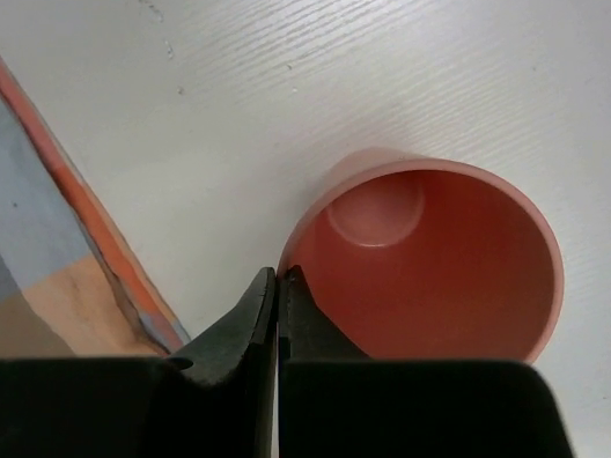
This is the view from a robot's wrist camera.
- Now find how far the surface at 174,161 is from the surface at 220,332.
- about 191 mm
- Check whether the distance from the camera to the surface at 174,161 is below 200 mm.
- no
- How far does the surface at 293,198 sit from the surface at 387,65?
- about 90 mm
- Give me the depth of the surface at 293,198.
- about 269 mm
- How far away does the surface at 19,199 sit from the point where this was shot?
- about 254 mm
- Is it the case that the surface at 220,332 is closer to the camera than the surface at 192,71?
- yes
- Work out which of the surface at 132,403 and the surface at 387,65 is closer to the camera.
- the surface at 132,403
